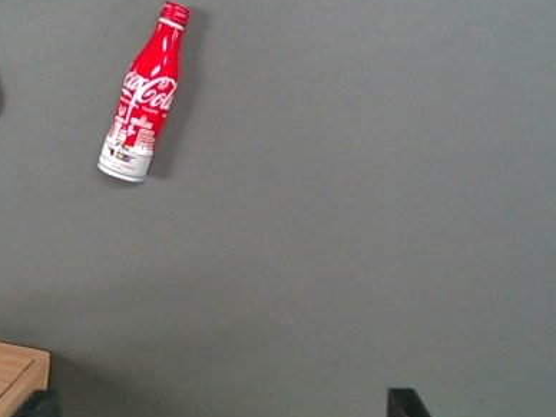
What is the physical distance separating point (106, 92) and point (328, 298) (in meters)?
0.34

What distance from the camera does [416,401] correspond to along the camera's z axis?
0.428 ft

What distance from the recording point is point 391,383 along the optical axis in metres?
0.68

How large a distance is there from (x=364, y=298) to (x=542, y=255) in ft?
0.69

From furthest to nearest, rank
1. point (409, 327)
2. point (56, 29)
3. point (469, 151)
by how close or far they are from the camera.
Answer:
point (409, 327), point (469, 151), point (56, 29)

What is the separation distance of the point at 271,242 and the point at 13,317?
0.32 meters

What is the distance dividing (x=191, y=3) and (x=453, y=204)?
0.36 metres

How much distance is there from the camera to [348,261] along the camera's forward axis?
64.5cm

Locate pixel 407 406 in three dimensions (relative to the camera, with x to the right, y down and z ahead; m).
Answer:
(0.030, 0.045, 0.128)

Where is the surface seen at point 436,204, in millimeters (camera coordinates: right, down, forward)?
(179, -5, 635)

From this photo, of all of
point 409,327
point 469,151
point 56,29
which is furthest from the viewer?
point 409,327

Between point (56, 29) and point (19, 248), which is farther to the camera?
point (19, 248)

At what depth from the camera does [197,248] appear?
0.64 meters

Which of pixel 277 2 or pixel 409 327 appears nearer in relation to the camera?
pixel 277 2

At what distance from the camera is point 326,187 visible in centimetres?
62.7

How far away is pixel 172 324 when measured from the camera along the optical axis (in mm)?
652

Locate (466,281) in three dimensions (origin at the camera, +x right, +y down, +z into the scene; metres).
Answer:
(0.220, 0.085, 0.655)

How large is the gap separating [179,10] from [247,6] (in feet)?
0.24

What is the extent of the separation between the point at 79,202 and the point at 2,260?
11.7cm

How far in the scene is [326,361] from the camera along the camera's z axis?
0.67m

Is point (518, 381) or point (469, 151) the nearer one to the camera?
point (469, 151)

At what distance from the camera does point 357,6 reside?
0.59m

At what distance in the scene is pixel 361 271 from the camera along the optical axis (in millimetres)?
648
